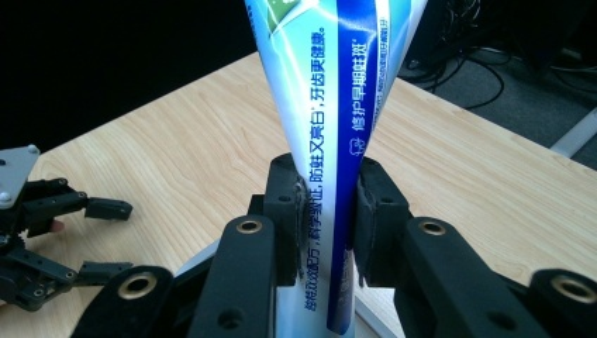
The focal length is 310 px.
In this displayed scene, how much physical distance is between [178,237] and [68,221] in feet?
0.42

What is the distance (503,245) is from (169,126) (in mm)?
409

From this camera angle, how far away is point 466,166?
340 millimetres

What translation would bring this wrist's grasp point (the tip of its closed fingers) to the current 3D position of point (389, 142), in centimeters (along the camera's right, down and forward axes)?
(10.2, -3.8, 25.9)

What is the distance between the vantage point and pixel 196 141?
39.2 cm

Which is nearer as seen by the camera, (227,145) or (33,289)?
(33,289)

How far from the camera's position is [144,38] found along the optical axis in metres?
0.60

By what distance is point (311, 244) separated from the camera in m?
0.09

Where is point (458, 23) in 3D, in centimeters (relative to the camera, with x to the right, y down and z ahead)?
(78.9, -71.6, 149.4)

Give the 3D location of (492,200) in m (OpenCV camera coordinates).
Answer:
(0.198, 0.033, 0.310)

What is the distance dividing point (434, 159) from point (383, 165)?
0.06 meters

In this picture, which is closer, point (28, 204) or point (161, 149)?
point (28, 204)

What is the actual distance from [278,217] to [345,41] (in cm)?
4.4

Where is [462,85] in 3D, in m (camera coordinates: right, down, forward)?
(0.804, -0.409, 1.488)

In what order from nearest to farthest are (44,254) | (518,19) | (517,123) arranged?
(44,254) < (517,123) < (518,19)

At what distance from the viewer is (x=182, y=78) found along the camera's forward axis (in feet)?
2.26

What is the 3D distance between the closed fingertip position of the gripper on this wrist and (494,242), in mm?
250

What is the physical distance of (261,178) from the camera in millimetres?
347

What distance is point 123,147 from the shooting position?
1.299 feet

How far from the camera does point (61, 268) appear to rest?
0.24m

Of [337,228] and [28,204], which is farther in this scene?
[28,204]

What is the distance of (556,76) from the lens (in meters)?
1.49

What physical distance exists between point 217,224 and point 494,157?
0.32m

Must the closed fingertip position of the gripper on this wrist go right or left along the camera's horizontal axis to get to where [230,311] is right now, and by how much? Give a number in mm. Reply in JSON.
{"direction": "left", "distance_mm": 19}

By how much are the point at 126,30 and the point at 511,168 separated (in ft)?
2.19

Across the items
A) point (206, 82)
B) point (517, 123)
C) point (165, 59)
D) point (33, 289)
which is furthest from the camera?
point (517, 123)

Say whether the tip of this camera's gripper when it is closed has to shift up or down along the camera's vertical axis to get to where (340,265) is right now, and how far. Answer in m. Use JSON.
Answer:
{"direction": "down", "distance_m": 0.022}
